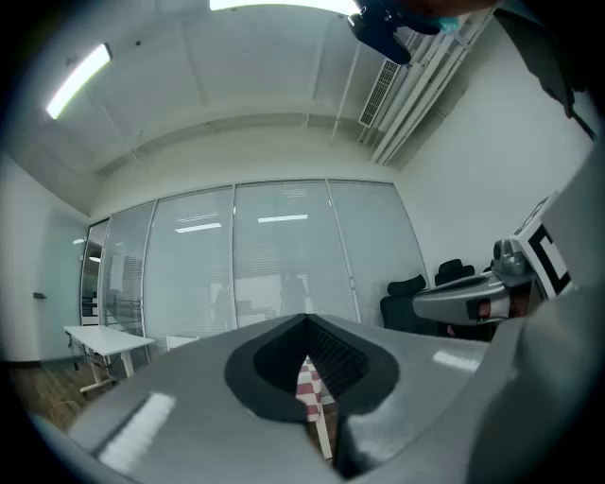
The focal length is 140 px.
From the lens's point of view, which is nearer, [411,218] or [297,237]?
[297,237]

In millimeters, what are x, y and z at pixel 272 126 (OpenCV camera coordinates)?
(-488, -1783, 1778)

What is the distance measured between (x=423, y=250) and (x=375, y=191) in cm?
97.3

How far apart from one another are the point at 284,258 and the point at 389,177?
6.158 feet

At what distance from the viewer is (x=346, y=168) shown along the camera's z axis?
169.2 centimetres

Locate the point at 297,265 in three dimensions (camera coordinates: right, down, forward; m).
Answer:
(-0.067, 0.191, 1.249)

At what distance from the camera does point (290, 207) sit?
141.0 centimetres

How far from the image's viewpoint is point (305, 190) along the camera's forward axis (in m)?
1.498

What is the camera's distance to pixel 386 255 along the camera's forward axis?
1.394 meters

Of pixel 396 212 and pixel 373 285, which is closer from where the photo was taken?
pixel 373 285

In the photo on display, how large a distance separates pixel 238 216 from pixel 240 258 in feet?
1.397

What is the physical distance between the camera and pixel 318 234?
135.9 cm

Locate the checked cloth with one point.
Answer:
[309, 388]

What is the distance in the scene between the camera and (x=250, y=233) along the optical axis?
50.14 inches

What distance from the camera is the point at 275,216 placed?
4.463 feet

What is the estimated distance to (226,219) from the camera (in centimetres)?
128.2

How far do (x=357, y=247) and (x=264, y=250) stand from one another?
2.951 feet
